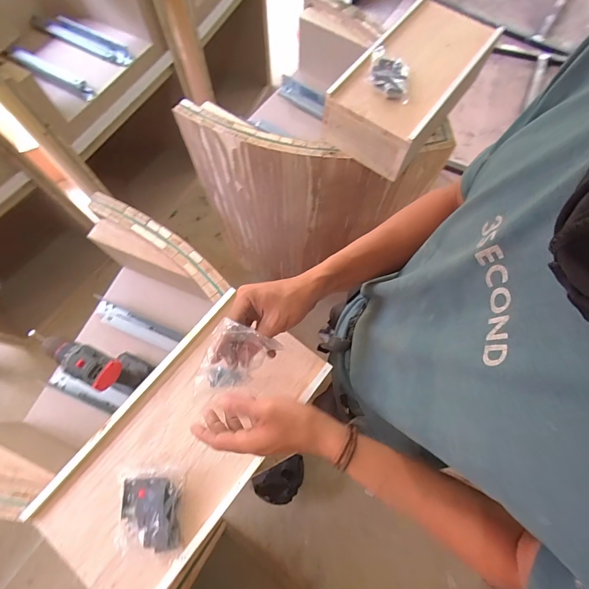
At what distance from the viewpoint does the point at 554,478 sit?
6.69 inches

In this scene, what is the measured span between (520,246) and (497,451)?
13.0cm

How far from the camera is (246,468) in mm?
445

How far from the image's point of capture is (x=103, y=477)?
17.63 inches

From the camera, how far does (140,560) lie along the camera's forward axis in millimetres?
407

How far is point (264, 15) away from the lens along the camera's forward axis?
1.673 metres

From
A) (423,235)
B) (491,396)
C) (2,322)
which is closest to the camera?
(491,396)

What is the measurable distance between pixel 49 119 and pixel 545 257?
57.28 inches

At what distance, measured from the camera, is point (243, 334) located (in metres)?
0.381

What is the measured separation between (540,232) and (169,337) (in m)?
0.778

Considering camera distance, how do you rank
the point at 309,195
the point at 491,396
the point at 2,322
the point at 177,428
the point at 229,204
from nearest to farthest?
the point at 491,396, the point at 177,428, the point at 309,195, the point at 229,204, the point at 2,322

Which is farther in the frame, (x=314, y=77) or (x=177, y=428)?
(x=314, y=77)

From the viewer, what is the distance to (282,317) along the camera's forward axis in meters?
0.391

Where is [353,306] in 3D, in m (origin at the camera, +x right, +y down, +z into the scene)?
(0.101, 0.020, 0.569)

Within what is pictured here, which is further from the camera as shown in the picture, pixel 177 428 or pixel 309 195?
pixel 309 195

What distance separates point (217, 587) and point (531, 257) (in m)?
1.551

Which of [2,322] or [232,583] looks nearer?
[232,583]

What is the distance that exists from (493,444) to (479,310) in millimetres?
91

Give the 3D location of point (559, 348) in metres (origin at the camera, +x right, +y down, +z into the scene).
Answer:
(0.142, 0.029, 0.178)

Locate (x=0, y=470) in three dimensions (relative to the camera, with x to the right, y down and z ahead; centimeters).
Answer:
(-51.6, 30.9, 58.3)

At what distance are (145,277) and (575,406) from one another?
3.049 ft

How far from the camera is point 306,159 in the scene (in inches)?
30.64

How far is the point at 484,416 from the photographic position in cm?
21.7
